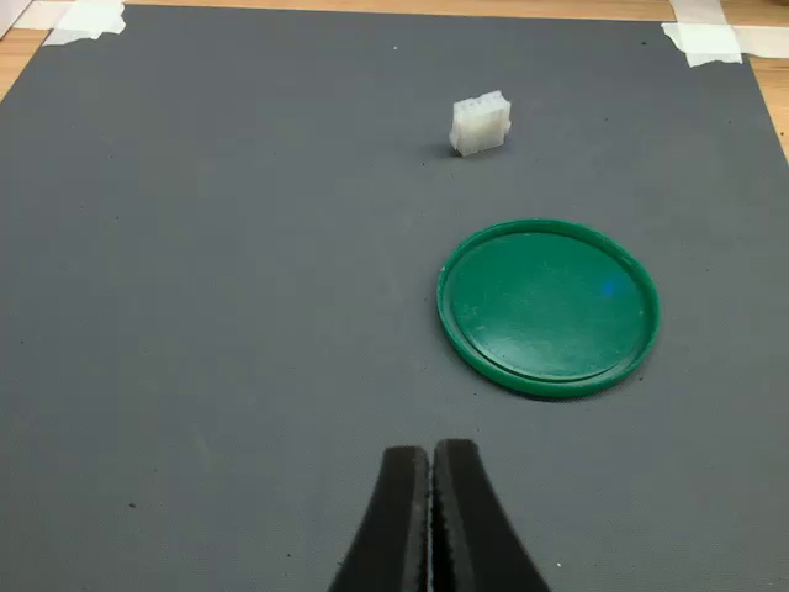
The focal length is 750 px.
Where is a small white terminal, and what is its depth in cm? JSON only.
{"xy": [480, 125], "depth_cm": 34.9}
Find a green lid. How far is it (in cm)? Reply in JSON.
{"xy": [547, 306], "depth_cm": 29.3}
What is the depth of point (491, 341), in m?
0.28
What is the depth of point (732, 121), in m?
0.37
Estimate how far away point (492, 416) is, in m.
0.27
